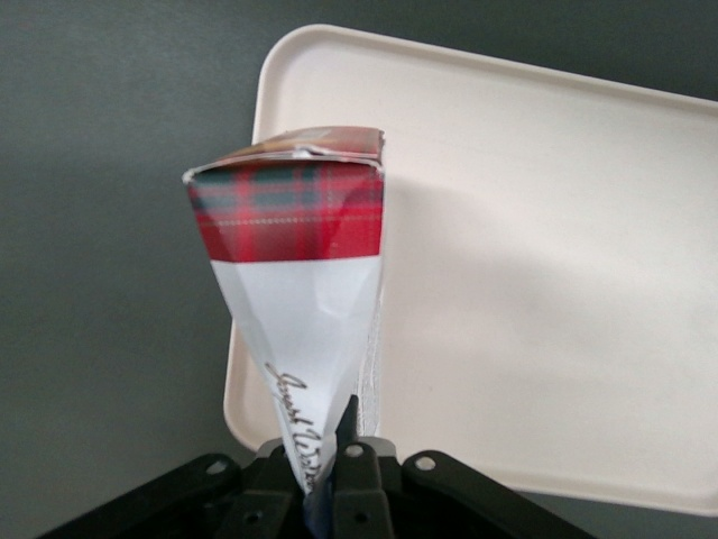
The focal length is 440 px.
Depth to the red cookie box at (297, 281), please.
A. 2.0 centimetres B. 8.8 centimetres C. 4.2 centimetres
B
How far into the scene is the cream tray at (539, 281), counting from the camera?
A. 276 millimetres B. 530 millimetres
A
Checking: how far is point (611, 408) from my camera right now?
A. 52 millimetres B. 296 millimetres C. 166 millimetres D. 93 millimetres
B
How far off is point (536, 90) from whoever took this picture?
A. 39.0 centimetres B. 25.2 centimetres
B
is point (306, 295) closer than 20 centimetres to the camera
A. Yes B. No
A
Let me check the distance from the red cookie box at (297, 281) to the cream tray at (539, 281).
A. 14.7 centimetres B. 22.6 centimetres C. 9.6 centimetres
B
